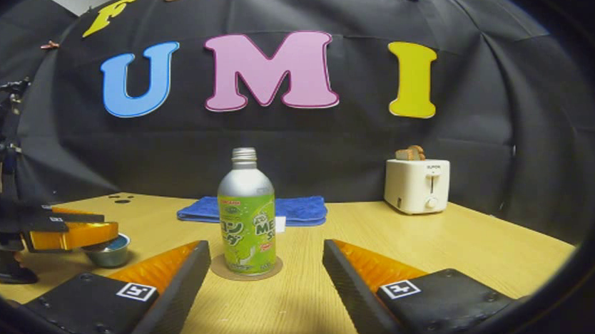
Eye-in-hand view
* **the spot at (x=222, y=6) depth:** 49 centimeters
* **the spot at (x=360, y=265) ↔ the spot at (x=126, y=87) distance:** 77 centimeters
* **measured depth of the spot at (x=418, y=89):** 54 centimeters
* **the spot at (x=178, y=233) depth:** 37 centimeters
